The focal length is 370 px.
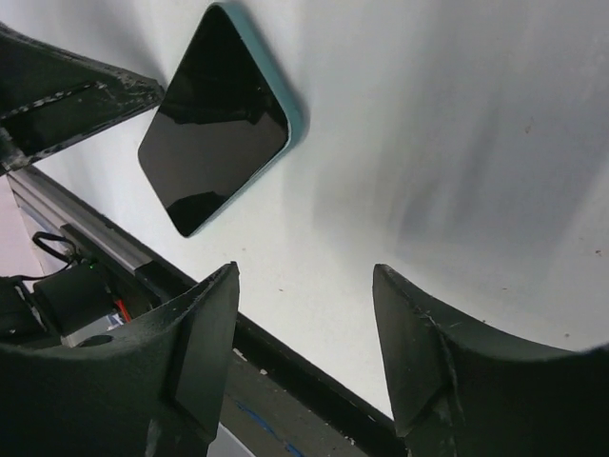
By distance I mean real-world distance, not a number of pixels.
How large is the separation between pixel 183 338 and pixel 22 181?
58.1cm

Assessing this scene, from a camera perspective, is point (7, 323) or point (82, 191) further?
point (82, 191)

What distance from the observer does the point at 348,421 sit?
0.235 m

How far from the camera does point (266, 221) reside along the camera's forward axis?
0.206 meters

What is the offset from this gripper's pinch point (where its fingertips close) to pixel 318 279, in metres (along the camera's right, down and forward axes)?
(0.006, 0.009, 0.047)

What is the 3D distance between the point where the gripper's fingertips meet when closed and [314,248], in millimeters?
41

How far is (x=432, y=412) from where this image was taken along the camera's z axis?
8.1cm

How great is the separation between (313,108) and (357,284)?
84 mm

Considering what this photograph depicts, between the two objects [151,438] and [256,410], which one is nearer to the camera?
[151,438]

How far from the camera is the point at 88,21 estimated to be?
9.76 inches

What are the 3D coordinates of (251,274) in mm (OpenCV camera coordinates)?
(-36, 28, 236)

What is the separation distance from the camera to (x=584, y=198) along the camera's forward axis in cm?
10.8

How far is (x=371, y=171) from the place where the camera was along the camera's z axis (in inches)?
5.95

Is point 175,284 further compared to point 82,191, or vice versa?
point 82,191

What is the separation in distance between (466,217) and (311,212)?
74 mm

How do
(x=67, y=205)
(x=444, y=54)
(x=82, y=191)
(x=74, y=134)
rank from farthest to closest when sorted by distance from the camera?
(x=67, y=205)
(x=82, y=191)
(x=74, y=134)
(x=444, y=54)

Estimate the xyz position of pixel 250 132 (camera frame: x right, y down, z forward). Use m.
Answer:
(-0.027, -0.046, 0.174)

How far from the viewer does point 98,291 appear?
37.5 centimetres

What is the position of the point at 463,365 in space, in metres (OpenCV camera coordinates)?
(0.027, 0.023, 0.064)

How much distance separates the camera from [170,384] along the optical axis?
78mm

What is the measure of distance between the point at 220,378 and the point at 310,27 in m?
0.133

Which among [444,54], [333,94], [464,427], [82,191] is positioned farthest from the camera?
[82,191]

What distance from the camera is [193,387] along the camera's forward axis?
3.67 inches

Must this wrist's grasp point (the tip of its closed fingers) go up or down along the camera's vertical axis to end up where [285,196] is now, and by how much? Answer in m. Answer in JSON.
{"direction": "up", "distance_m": 0.034}

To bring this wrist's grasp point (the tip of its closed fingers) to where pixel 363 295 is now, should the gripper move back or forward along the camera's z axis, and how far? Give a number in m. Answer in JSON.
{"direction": "forward", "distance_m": 0.030}

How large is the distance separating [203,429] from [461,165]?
4.53 inches

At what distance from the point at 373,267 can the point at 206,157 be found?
108mm
